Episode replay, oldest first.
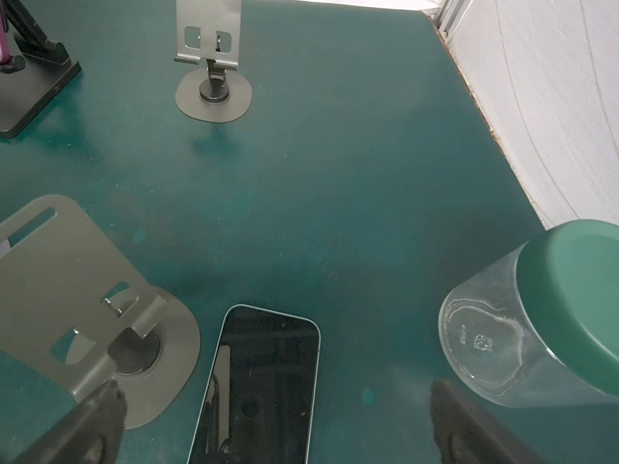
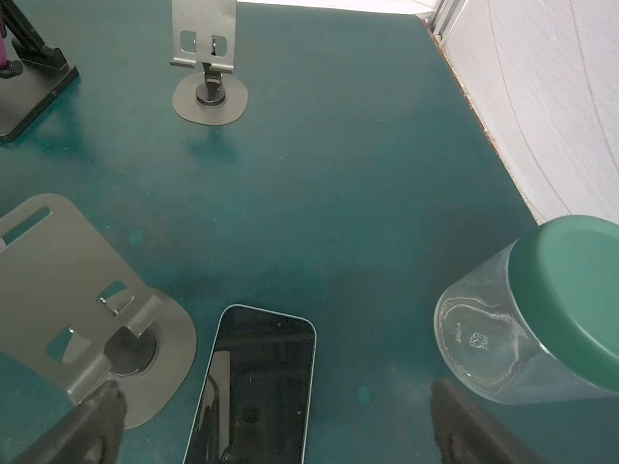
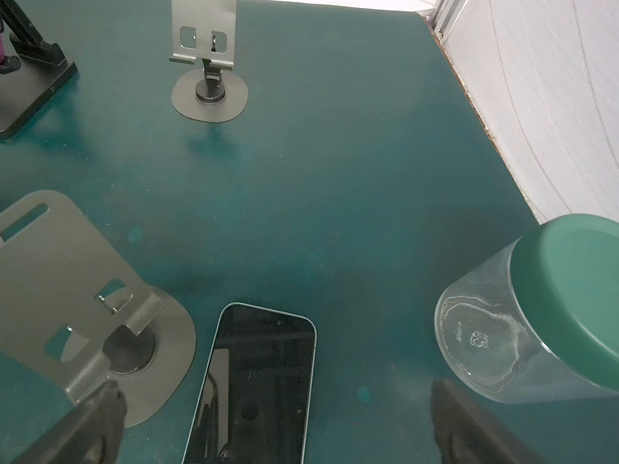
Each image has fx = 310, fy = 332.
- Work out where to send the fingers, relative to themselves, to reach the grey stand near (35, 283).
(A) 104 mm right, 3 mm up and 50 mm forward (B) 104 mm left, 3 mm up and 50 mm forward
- (B)
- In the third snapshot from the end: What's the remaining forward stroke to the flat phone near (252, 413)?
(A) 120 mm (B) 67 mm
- (B)
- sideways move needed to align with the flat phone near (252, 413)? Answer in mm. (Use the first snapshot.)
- 14 mm left
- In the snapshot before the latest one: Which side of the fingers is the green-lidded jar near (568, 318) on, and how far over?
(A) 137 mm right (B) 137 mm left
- (A)
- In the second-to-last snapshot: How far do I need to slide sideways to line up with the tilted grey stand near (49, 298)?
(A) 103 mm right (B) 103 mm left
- (B)
